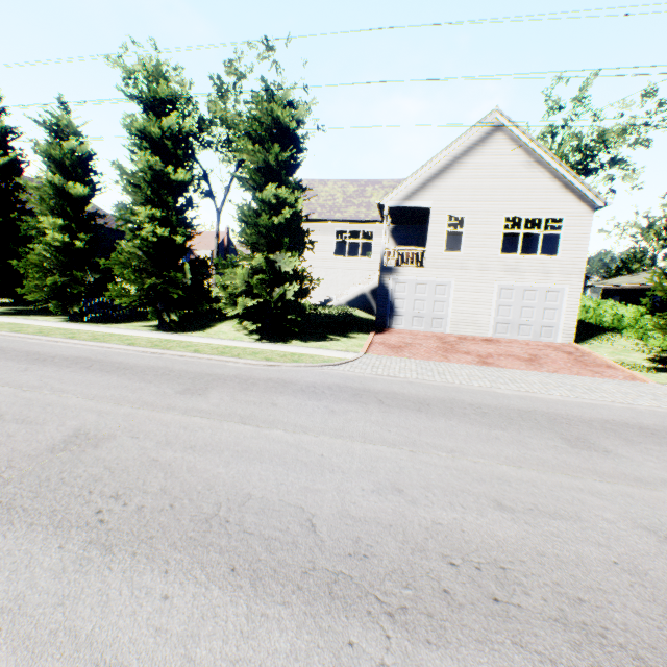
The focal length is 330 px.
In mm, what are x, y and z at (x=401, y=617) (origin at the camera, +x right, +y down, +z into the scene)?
(543, 2260, 2654)

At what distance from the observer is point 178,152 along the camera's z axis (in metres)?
15.1

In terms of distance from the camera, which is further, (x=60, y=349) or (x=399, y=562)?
(x=60, y=349)

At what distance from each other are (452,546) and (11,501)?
15.8 feet

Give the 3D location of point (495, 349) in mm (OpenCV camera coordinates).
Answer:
(7441, 742, 15312)

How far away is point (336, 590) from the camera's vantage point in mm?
2857

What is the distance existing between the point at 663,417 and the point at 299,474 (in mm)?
8919

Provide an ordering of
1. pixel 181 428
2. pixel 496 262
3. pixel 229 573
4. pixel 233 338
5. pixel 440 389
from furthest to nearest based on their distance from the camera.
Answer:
1. pixel 496 262
2. pixel 233 338
3. pixel 440 389
4. pixel 181 428
5. pixel 229 573

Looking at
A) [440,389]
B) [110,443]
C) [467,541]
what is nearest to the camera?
[467,541]

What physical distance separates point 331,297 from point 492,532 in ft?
65.7

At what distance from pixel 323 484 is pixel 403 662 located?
2.16 meters

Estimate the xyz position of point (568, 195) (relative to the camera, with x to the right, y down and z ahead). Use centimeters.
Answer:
(1161, -682, 1647)

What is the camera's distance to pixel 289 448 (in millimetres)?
5262

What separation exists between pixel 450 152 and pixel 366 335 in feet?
34.4

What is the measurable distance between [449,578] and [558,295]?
59.2 ft

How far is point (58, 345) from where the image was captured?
11.7 metres

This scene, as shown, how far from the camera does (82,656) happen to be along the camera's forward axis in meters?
2.25

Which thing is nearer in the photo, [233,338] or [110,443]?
[110,443]

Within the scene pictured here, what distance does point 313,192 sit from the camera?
27250 mm

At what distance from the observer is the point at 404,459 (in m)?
5.17

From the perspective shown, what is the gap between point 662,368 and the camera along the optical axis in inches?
558

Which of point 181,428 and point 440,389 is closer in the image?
point 181,428

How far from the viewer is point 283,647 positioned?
2381mm
